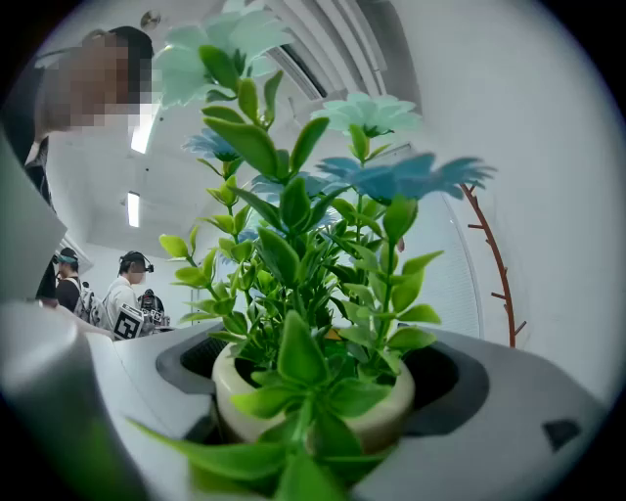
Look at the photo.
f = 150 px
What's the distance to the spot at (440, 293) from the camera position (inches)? Estimated at 27.5 in.
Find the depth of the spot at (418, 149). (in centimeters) Somewhere near 86.8 cm.
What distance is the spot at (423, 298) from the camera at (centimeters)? The spot at (423, 298) sits about 75.5 cm away.
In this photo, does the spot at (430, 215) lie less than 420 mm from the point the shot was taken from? no
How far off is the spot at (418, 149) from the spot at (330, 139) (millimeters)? They're about 937 mm apart.
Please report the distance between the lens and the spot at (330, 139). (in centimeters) Somewhere near 140.6 cm.
